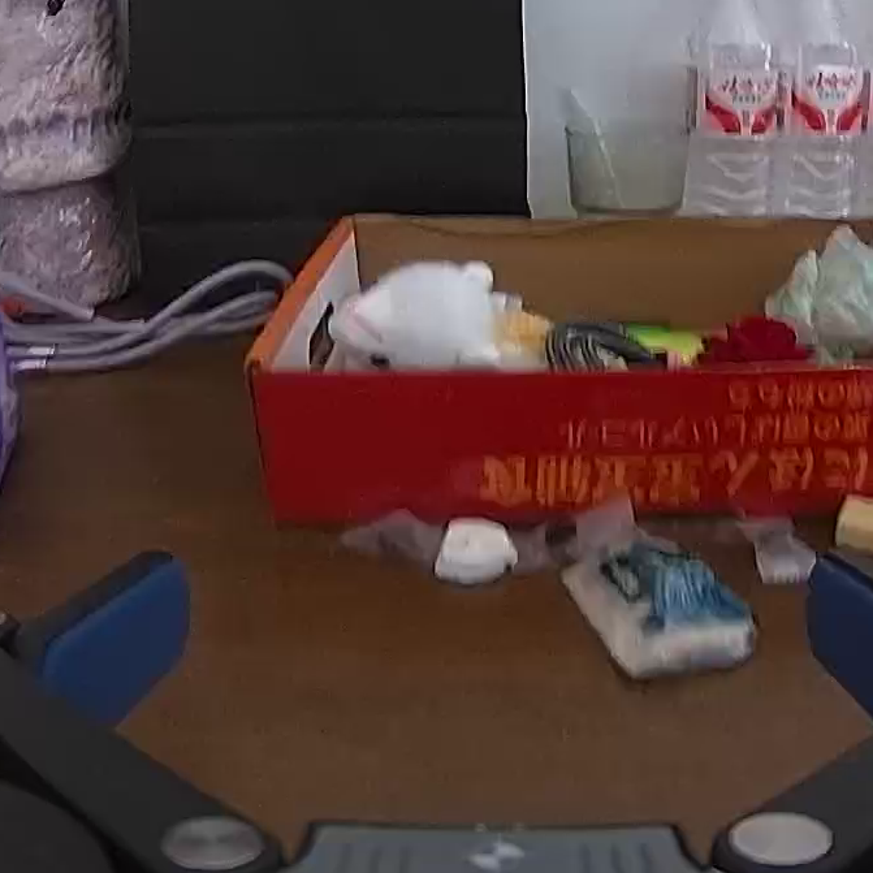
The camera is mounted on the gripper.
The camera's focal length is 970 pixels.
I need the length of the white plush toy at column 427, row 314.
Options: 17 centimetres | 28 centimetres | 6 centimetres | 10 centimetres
6 centimetres
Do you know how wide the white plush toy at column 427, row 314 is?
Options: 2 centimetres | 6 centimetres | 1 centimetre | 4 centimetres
4 centimetres
